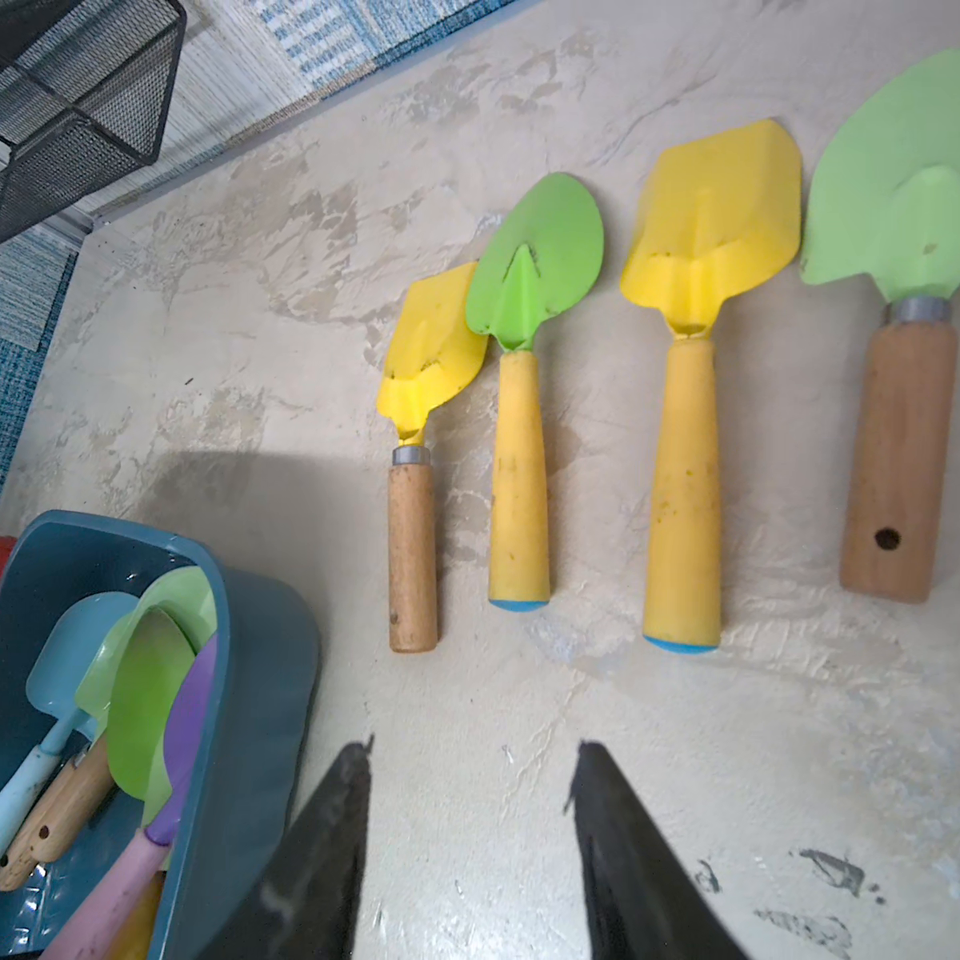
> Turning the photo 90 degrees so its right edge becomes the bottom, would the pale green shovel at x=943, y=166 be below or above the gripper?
below
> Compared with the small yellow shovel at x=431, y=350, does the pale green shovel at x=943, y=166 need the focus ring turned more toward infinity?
no
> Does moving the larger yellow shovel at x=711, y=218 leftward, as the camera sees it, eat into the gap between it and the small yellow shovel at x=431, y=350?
yes
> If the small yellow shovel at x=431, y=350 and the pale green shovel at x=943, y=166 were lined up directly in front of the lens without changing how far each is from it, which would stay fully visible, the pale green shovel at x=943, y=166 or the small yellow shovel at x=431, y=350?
the pale green shovel
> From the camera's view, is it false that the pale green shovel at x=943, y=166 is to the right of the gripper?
no
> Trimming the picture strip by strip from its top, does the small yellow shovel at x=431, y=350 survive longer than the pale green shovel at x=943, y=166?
yes
